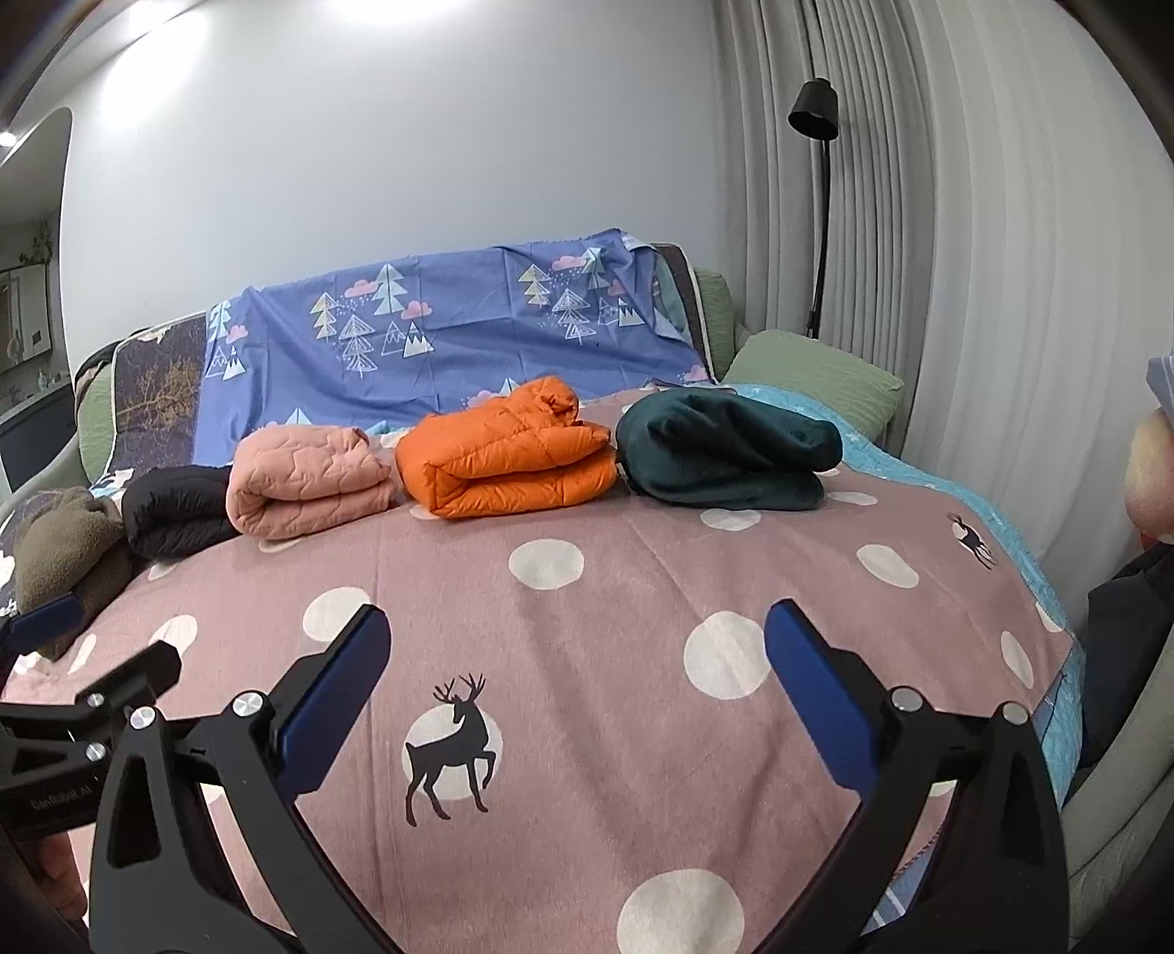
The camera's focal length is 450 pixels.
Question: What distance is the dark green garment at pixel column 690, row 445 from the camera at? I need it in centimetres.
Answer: 46.3 cm, roughly.

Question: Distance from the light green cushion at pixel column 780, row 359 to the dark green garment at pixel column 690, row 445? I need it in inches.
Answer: Estimated: 31.7 in.

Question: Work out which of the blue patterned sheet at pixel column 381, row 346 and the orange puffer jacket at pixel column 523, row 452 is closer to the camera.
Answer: the orange puffer jacket

